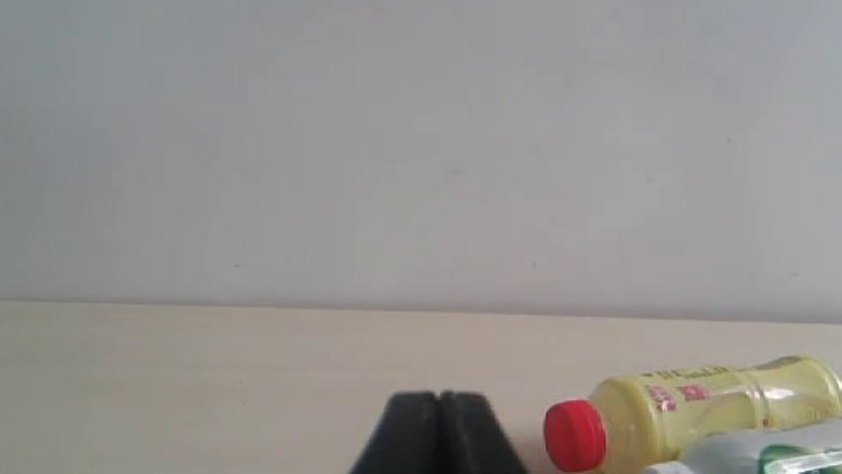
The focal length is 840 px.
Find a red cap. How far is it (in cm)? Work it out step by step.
Pixel: (574, 435)
Edges: (575, 401), (575, 471)
Size in pixels = 471 - 401 = 70 px
Actual size ≈ 4.0 cm
Distance = focal length * actual size / size in pixels = 840 * 4.0 / 70 = 48.0 cm
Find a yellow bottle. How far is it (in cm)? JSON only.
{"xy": [635, 423], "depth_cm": 48.9}
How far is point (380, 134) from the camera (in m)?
0.674
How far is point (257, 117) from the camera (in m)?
0.655
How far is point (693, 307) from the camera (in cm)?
77.9
